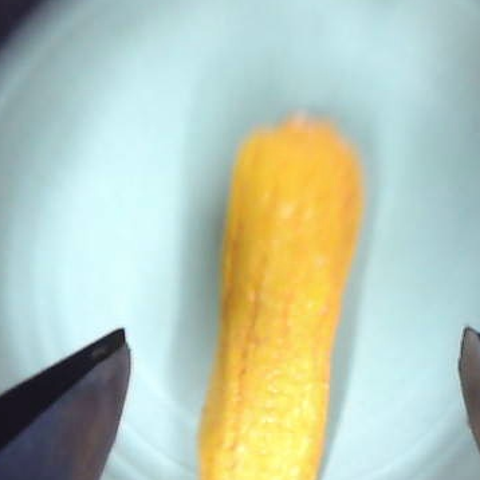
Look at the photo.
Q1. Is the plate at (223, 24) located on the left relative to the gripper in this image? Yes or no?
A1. Yes.

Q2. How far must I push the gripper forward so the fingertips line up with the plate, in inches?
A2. 3.3

